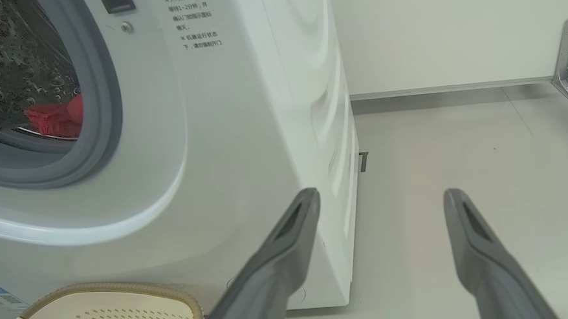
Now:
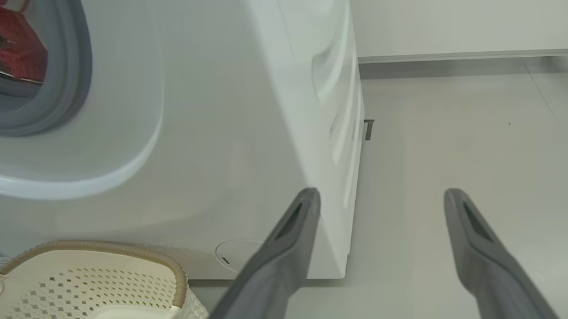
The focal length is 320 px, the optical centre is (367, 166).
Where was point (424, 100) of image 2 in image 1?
[413, 131]
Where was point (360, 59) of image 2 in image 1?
[352, 97]
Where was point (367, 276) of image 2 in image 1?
[370, 302]
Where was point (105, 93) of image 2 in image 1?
[132, 148]
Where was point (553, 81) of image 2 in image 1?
[532, 106]
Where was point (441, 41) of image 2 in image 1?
[425, 76]
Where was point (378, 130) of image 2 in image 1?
[373, 163]
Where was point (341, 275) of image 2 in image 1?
[345, 302]
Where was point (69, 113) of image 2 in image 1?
[98, 166]
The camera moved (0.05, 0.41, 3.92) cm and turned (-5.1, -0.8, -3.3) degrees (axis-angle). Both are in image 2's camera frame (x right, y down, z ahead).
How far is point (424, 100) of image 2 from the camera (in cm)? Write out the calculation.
Same point in image 1: (413, 131)
Lens distortion: small
Corrected for the turn = (413, 131) rotated by (5.1, 0.8, 3.3) degrees = (421, 105)
Disparity in y = 105 - 100 = 5 px, too small to triangulate
Estimated depth ≈ 77.7 cm
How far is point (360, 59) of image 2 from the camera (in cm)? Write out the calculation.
Same point in image 1: (352, 97)
Lens distortion: small
Corrected for the turn = (352, 97) rotated by (5.1, 0.8, 3.3) degrees = (361, 66)
Disparity in y = 66 - 59 = 7 px, too small to triangulate
Estimated depth ≈ 81.6 cm
